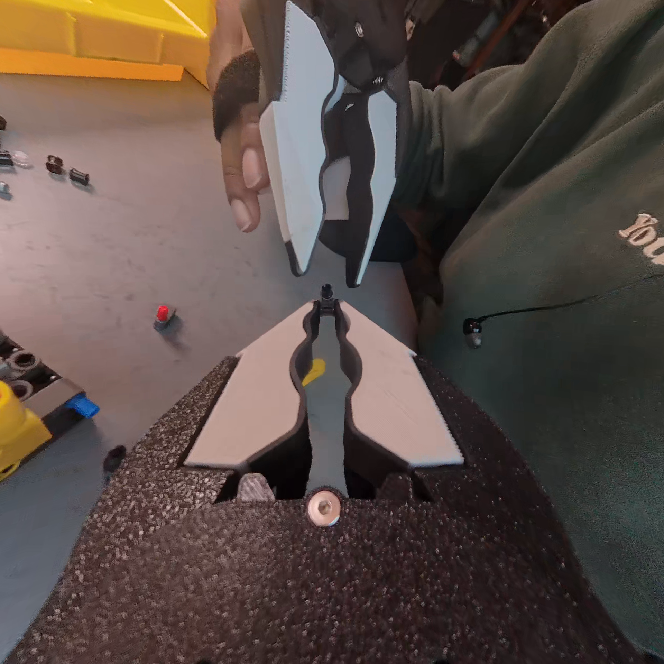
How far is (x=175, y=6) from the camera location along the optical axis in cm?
26.6

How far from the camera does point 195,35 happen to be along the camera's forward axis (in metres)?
0.259

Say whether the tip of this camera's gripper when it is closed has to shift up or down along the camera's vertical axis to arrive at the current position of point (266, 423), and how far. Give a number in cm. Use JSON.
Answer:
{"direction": "down", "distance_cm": 3.8}

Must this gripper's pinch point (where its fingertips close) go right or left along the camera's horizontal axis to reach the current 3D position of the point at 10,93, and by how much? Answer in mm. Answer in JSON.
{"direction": "left", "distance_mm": 211}

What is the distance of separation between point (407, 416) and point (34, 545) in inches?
5.34

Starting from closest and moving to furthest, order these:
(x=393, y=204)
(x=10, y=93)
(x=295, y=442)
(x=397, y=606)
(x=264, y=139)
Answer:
1. (x=397, y=606)
2. (x=295, y=442)
3. (x=264, y=139)
4. (x=10, y=93)
5. (x=393, y=204)

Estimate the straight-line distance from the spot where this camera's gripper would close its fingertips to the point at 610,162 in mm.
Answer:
240

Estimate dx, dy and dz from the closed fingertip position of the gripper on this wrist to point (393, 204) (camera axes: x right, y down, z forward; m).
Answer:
(0.079, -0.151, 0.209)

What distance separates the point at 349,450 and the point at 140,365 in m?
0.124

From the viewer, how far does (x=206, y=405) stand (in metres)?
0.078

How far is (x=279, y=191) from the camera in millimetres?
116

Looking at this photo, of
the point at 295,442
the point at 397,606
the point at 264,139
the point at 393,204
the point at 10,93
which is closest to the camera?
the point at 397,606

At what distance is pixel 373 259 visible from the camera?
32.7cm

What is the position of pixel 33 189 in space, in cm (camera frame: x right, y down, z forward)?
(-17.1, -8.1, 15.9)

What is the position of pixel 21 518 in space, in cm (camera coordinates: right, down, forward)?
(-10.9, 6.6, 9.8)

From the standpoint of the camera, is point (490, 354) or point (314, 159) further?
point (490, 354)

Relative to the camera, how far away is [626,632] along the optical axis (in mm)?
156

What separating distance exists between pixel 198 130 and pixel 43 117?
0.397 ft

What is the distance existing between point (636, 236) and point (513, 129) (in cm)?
15.7

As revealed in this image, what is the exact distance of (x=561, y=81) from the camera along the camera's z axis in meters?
0.238

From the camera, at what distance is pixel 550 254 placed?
0.720ft

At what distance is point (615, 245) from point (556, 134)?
120 millimetres

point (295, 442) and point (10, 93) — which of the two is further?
point (10, 93)

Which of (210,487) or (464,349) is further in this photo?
(464,349)

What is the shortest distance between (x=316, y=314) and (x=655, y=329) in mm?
209

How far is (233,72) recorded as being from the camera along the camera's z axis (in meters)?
0.124

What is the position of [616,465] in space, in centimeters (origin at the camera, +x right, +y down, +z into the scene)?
(16.7, 7.8, 16.4)
